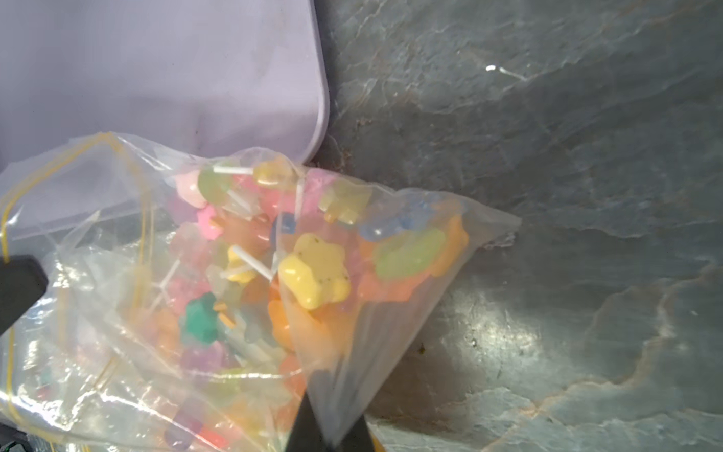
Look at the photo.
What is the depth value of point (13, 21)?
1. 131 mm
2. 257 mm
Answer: 2.
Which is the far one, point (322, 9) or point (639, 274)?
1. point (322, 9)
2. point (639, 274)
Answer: 1.
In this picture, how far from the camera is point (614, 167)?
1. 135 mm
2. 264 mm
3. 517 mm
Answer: 1.
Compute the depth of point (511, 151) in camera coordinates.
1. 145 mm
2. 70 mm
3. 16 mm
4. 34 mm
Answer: 1.
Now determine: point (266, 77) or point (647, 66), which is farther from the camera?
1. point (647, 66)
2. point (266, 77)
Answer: 2.
